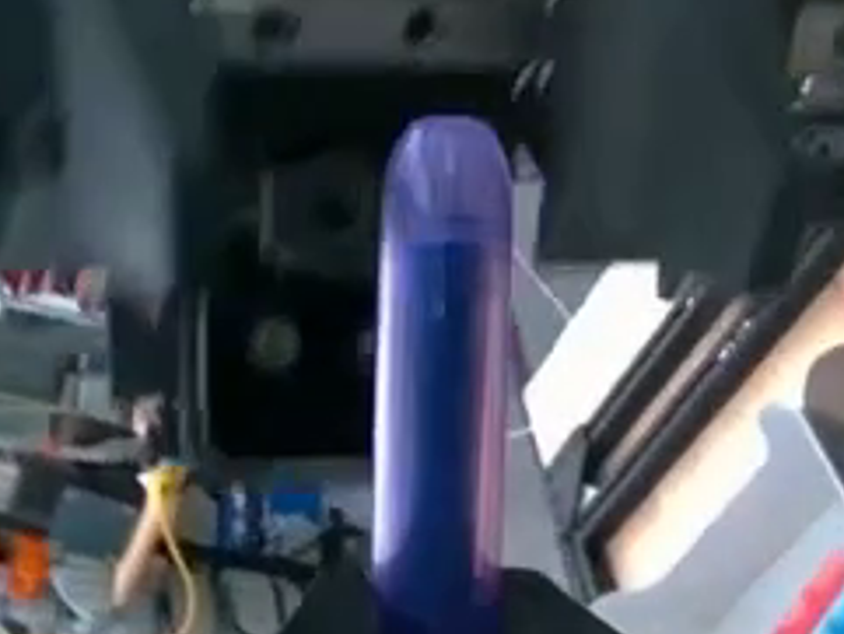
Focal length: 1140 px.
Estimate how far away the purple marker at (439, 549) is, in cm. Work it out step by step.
Actual size ≈ 1.0 cm
Edge pixels: (376, 549), (499, 550)
Apparent size = √((499 − 376)² + (550 − 549)²) = 123 px
Depth = focal length × actual size ÷ apparent size = 1140 × 1.0 ÷ 123 = 9.3 cm
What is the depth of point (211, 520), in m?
3.519
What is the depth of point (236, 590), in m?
3.260
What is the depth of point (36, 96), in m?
0.135
